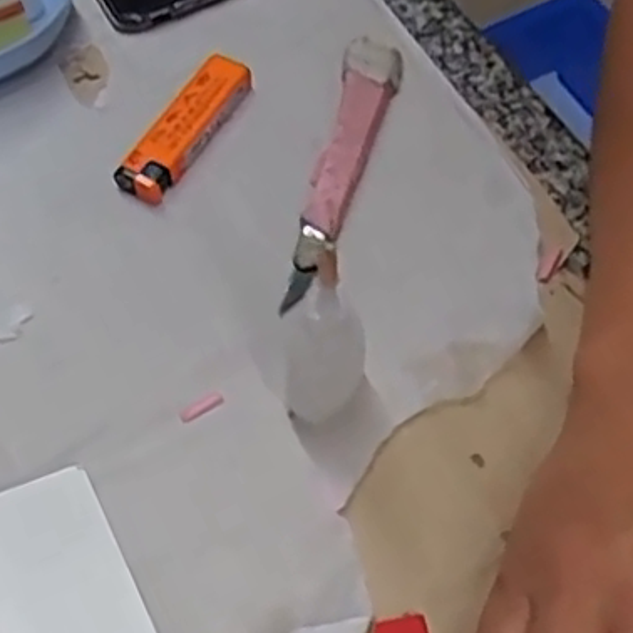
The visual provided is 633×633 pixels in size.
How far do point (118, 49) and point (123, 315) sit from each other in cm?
15.2

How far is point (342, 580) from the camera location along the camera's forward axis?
1.092 feet

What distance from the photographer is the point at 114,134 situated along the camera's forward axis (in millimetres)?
440

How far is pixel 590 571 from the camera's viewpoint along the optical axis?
28.7 cm

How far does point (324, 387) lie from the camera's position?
14.62 inches

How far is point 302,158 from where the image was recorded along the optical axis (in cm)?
43.5

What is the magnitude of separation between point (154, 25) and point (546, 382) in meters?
0.260

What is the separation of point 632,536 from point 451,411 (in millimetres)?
94

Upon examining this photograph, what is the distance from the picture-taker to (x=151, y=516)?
34.4cm

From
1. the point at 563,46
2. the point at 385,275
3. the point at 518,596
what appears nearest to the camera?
the point at 518,596

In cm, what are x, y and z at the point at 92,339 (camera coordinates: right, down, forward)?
(-9.1, 0.9, 38.5)

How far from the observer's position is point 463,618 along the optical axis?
1.070 feet

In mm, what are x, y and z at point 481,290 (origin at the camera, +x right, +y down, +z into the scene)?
(67, -10, 394)

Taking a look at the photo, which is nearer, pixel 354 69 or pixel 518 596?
pixel 518 596

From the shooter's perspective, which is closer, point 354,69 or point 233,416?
point 233,416

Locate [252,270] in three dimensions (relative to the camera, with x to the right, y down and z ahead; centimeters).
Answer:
(-2.7, -1.9, 40.2)

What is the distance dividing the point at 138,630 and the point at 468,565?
11.8 cm

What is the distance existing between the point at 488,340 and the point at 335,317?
0.086 m

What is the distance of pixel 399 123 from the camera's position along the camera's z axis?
1.451 ft

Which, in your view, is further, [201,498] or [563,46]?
[563,46]

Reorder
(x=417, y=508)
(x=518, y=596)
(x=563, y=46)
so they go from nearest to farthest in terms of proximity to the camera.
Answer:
1. (x=518, y=596)
2. (x=417, y=508)
3. (x=563, y=46)

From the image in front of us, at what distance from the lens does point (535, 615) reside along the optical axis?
0.956ft

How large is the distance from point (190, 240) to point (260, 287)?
0.040 meters
